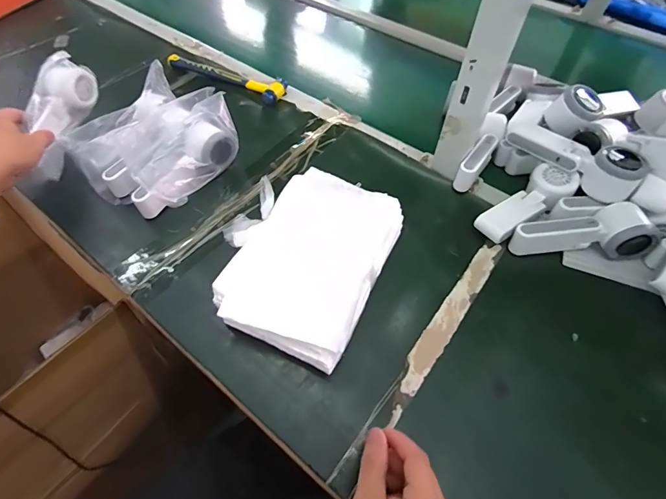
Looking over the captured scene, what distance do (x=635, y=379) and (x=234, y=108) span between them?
2.215 ft

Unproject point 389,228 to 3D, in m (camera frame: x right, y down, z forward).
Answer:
(0.069, -0.027, 0.481)

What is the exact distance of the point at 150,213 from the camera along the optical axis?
521 millimetres

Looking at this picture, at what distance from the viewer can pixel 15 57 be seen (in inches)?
29.05

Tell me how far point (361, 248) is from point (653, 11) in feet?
3.196

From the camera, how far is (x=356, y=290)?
0.442 meters

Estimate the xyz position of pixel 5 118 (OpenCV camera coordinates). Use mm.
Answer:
(-410, -164, 473)

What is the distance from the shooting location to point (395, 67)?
2.028 m

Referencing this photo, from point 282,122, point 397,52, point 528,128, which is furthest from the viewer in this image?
point 397,52

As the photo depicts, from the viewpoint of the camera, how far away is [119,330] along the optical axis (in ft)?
1.911

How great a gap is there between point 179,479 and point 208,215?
379 mm

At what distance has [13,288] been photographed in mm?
890

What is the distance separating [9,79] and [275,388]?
0.784m

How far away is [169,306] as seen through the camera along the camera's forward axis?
46.5 cm

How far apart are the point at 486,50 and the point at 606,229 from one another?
0.265 metres

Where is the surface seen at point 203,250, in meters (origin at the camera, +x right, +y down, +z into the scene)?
(-0.166, 0.001, 0.498)

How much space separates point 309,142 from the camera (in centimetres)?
60.2

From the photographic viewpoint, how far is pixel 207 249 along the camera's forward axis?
49.9cm

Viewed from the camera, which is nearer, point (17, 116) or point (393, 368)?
point (393, 368)

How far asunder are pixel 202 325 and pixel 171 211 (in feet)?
0.573

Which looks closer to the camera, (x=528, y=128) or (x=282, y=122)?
(x=528, y=128)

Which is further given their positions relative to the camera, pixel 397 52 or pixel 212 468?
pixel 397 52

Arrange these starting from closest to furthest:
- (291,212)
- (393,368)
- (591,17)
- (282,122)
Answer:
(393,368)
(291,212)
(282,122)
(591,17)
